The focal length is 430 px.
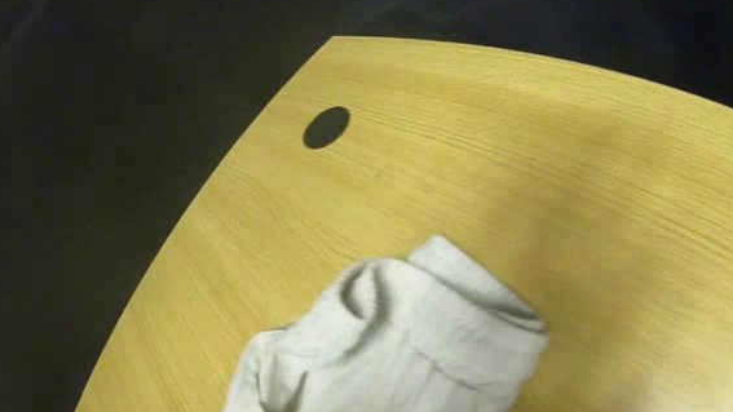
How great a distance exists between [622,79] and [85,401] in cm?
74.2

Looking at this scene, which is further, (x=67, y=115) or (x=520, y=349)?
(x=67, y=115)

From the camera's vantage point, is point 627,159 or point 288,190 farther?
point 288,190

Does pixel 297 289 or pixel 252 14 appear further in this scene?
pixel 252 14

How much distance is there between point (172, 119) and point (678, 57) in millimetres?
687

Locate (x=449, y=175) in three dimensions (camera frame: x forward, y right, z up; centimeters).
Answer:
(29.2, 5.9, 2.6)

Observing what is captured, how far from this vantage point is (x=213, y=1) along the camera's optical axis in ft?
1.272

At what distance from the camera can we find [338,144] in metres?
0.384

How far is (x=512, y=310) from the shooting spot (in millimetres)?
207

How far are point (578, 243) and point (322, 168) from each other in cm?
23.6

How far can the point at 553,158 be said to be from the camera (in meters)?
0.253

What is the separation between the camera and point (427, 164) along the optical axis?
12.18 inches

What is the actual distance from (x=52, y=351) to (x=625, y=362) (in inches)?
23.79

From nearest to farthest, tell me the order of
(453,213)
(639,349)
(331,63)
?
(639,349)
(453,213)
(331,63)

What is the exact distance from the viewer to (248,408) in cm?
25.9

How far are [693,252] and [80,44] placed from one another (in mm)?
525

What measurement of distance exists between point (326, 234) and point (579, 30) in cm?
52.7

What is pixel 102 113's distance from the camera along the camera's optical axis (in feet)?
1.182

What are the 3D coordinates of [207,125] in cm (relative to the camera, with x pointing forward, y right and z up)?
(46.6, -18.8, 11.4)

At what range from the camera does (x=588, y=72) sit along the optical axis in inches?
10.81

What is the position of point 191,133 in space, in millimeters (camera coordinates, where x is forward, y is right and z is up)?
(453, -203, 103)

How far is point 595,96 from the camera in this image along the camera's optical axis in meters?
0.260

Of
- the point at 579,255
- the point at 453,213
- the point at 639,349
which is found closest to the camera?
the point at 639,349
